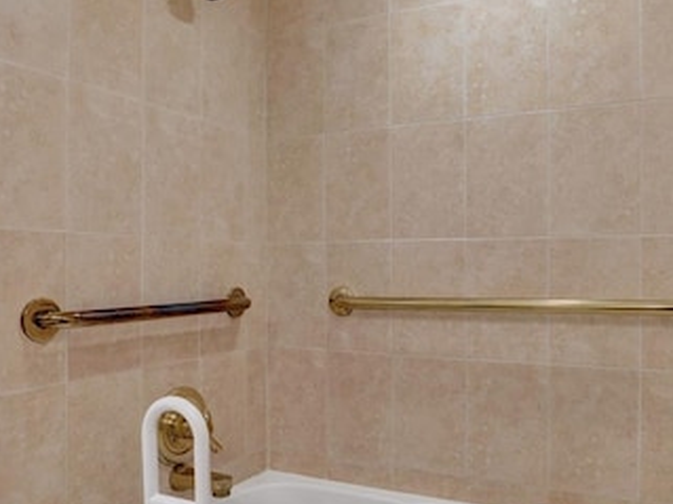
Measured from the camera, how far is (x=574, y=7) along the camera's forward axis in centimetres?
157

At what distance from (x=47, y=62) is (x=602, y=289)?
1384mm

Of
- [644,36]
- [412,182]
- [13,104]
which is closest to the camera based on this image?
[13,104]

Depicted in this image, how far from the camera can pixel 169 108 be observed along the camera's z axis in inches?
64.6

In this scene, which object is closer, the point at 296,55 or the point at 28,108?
the point at 28,108

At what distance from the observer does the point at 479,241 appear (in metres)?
1.66

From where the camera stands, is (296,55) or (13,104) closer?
(13,104)

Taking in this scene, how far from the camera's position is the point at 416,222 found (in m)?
1.75

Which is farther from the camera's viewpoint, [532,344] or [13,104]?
[532,344]

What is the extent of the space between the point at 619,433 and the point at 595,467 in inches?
4.2

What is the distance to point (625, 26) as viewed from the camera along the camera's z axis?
4.96 feet

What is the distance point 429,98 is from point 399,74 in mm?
121

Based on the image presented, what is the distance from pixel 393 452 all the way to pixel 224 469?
1.67 ft

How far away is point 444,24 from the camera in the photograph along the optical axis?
173 cm

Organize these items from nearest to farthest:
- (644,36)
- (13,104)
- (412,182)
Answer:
(13,104) → (644,36) → (412,182)

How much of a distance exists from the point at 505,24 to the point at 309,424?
130 cm

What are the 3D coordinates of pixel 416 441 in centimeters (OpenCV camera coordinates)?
(24, 56, 173)

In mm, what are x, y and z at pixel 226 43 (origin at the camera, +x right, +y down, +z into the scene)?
(-323, -615, 1857)

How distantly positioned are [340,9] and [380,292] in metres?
0.87

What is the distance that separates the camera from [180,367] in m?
1.65

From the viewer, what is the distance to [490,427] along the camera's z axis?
1625 mm

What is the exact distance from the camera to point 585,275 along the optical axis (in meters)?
1.52

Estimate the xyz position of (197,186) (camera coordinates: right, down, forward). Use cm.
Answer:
(-39, -18, 172)
